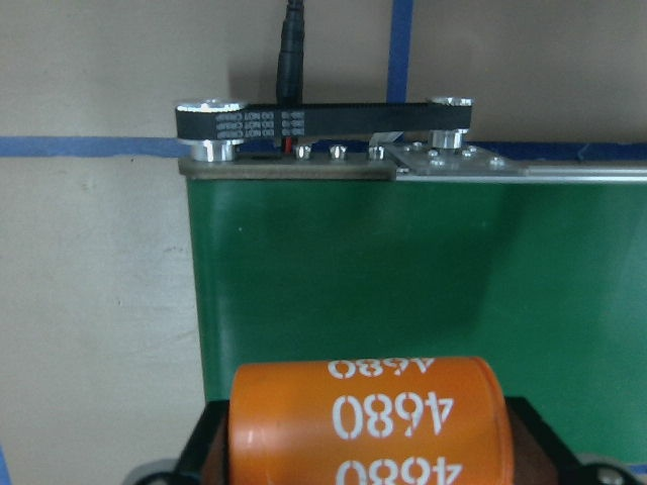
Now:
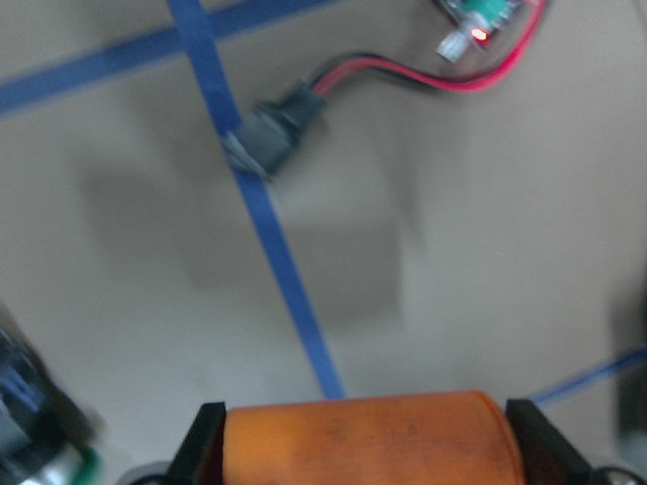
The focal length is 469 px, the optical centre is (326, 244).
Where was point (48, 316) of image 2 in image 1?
out of view
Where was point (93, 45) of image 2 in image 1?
out of view
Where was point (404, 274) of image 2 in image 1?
out of view
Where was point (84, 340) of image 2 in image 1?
out of view
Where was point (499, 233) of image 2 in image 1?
out of view
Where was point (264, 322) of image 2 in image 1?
out of view
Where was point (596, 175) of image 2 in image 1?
out of view
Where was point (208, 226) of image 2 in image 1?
out of view
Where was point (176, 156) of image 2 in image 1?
out of view
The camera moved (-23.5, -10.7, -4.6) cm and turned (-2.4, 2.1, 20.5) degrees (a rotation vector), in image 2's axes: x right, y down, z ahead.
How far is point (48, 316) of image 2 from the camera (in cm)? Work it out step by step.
In image 1: out of view, so can't triangulate
Depth ≈ 19.1 cm
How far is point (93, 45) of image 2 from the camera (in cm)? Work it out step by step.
In image 1: out of view, so can't triangulate
Depth ≈ 16.1 cm
